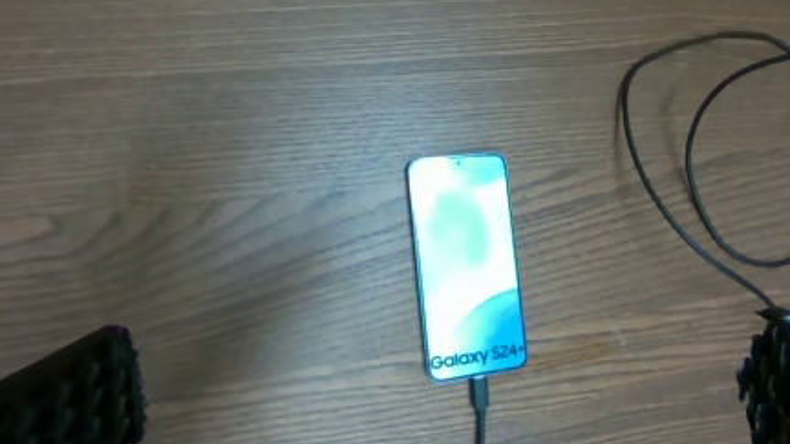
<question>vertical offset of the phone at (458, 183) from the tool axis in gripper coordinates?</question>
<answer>down 14.3 centimetres</answer>
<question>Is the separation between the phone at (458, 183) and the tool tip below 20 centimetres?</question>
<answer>no</answer>
